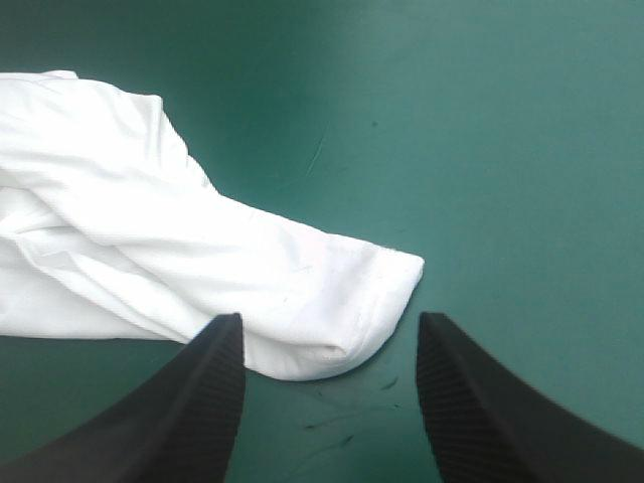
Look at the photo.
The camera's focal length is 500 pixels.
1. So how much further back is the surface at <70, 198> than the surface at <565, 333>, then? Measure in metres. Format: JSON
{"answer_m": 0.051}
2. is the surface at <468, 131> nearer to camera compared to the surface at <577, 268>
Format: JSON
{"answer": false}
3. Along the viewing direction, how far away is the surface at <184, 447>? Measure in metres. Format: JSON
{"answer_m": 0.077}
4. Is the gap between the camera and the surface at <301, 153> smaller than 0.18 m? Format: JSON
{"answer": false}
